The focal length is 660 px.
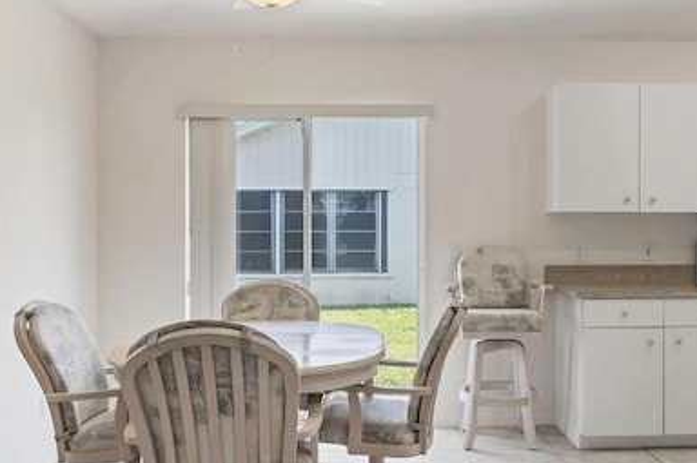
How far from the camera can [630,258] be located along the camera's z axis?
4.06m

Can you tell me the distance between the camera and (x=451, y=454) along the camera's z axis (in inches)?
140

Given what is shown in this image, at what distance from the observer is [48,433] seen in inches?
140

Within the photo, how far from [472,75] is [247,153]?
1.51 metres

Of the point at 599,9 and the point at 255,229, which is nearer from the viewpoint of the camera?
the point at 599,9

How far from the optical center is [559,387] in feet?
13.1

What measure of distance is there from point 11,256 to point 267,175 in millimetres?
1585

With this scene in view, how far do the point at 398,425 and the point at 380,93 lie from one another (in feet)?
7.46

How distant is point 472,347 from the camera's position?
371 centimetres

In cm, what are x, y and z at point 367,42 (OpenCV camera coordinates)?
(13, -119, 416)

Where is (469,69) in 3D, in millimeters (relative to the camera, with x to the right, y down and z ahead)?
(766, -1019, 4137)

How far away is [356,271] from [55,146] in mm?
1907

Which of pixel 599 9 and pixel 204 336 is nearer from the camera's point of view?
pixel 204 336

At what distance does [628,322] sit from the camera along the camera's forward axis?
3562 millimetres

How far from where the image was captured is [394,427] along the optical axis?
255cm

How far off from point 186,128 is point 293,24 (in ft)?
3.15

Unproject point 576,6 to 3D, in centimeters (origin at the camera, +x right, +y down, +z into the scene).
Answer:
(122, -121, 348)

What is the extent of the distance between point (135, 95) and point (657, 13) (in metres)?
3.13

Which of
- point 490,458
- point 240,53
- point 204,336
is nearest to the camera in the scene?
point 204,336

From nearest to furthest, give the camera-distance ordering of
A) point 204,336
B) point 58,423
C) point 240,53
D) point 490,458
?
point 204,336 → point 58,423 → point 490,458 → point 240,53

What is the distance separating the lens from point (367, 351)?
99.6 inches

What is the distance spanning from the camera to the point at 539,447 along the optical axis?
3650 millimetres

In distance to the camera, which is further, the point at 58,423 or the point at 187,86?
the point at 187,86
